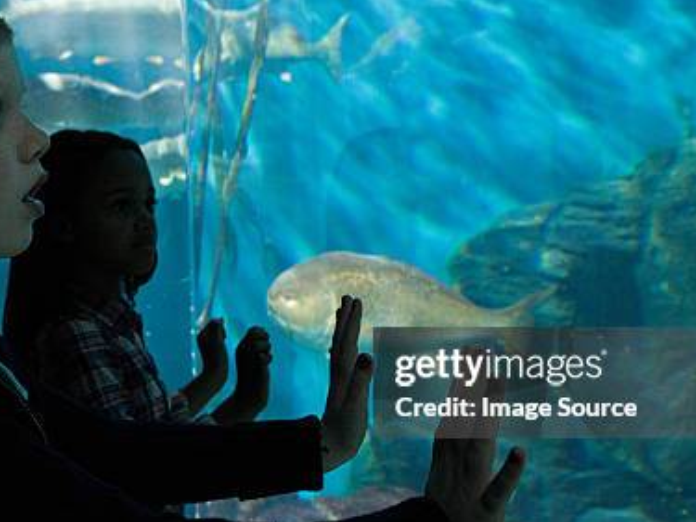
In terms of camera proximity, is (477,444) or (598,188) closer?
(477,444)

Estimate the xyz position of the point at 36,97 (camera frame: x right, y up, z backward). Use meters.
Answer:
(-1.35, 0.71, -3.96)

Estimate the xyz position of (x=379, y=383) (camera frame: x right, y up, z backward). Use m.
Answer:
(0.09, -0.36, -2.79)

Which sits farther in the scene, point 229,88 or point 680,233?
point 680,233

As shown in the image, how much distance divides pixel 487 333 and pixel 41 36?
237 cm

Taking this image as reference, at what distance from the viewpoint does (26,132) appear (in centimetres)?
82

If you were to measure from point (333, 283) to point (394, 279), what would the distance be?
0.34 m

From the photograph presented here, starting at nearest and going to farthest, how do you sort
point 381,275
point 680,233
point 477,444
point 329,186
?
point 477,444 < point 381,275 < point 680,233 < point 329,186

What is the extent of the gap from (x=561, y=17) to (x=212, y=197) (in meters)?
5.14

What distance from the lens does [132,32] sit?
13.3 ft

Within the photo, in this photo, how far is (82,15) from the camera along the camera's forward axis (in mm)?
3905

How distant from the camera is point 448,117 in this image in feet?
28.3

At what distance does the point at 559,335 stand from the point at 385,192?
13.6 ft

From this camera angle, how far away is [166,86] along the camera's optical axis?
4.21 metres

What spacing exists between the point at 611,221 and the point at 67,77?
3861 millimetres

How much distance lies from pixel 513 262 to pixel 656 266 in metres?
0.92

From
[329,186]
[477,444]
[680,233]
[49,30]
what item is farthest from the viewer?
[329,186]

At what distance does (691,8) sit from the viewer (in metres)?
8.41

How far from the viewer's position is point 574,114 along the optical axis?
28.1 ft

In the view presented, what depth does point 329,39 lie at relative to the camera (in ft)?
20.3

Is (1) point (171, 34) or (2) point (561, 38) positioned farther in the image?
(2) point (561, 38)

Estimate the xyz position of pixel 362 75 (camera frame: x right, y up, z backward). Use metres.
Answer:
(0.12, 1.59, -8.04)

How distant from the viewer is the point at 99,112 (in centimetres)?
403
